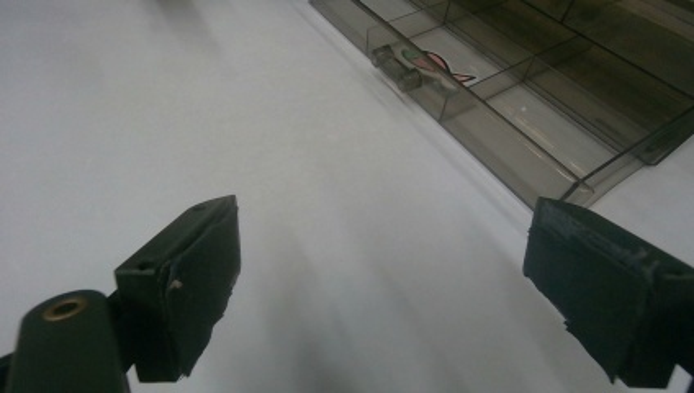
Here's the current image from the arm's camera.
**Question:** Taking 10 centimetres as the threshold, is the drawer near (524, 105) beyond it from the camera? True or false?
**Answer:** True.

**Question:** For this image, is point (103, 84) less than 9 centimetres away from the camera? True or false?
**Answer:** False.

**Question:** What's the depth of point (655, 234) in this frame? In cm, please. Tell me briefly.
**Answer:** 15.7 centimetres or so.

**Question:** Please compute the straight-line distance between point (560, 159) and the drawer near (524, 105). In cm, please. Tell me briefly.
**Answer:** roughly 4.1 centimetres

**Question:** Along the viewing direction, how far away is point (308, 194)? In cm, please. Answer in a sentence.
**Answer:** Point (308, 194) sits about 16.5 centimetres away.

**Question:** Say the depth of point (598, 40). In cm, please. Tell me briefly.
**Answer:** Looks like 17.9 centimetres.

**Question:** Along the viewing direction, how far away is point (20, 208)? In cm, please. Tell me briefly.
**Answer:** Depth: 15.6 centimetres.

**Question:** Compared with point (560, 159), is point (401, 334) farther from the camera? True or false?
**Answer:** False.

